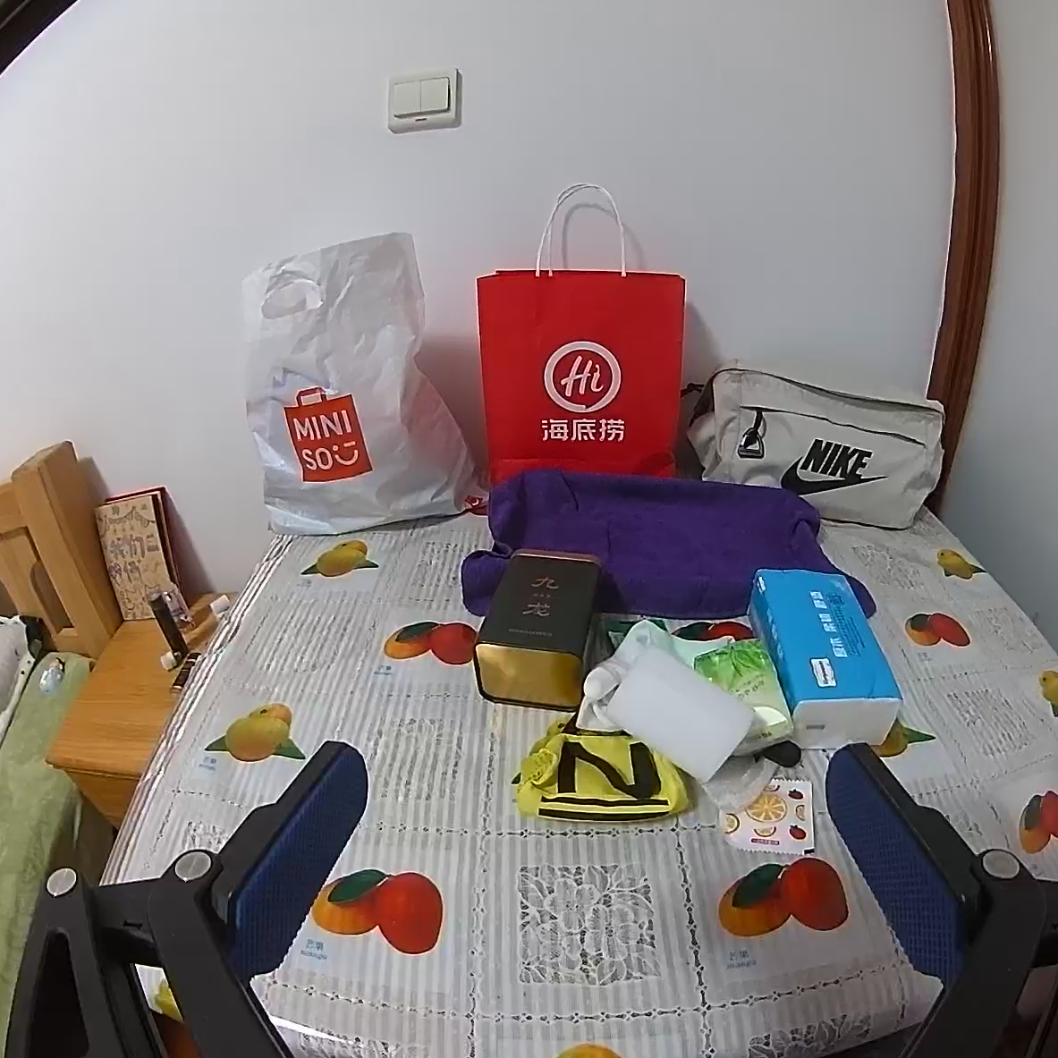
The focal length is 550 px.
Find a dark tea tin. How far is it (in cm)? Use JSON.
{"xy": [536, 636], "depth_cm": 38.1}
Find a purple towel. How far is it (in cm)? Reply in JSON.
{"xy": [662, 542], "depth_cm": 59.6}
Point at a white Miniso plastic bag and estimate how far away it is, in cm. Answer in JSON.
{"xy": [339, 398], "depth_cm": 47.4}
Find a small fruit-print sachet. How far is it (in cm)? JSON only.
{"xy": [774, 815], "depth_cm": 32.6}
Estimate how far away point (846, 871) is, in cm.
29.6
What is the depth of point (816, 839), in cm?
31.7
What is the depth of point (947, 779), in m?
0.346
